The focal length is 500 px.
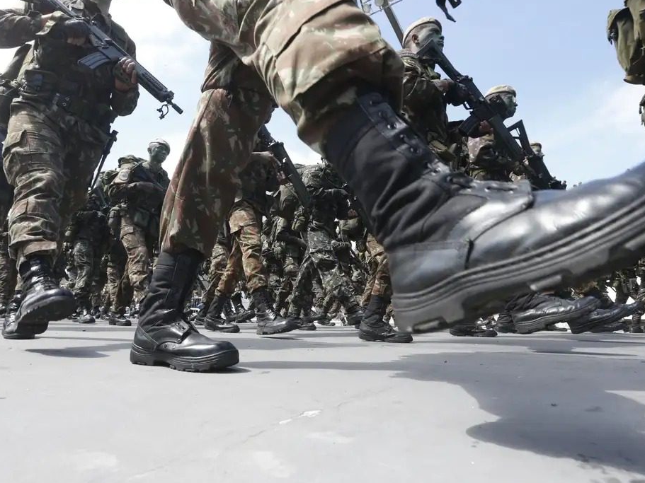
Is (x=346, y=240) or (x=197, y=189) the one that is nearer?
(x=197, y=189)

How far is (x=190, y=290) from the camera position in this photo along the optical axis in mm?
1547

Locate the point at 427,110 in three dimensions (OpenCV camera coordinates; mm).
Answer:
(790, -982, 3809)

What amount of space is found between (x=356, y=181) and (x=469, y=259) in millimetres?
225

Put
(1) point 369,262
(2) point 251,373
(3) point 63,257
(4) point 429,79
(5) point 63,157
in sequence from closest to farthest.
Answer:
(2) point 251,373 → (5) point 63,157 → (4) point 429,79 → (1) point 369,262 → (3) point 63,257

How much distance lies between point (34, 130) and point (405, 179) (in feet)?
7.00

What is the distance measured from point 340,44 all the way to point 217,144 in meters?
0.79

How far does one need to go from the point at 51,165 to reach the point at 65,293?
2.49ft

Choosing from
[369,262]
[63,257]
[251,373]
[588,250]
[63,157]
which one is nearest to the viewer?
[588,250]

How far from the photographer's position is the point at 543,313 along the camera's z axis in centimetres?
278

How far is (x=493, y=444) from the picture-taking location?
0.71m

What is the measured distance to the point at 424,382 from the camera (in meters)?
1.19

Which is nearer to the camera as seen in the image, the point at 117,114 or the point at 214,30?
the point at 214,30

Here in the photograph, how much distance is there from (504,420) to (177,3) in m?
1.09

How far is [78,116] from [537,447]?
255cm

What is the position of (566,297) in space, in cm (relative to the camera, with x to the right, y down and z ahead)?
(201, 46, 423)

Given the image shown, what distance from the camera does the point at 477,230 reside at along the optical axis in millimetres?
678

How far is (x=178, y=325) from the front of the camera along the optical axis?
1.45 m

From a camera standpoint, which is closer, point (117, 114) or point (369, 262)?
point (117, 114)

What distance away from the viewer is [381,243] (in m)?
0.79

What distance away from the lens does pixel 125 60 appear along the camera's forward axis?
8.65ft

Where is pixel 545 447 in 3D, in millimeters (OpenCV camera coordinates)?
(306, 283, 704)

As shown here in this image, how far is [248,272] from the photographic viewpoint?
440 cm
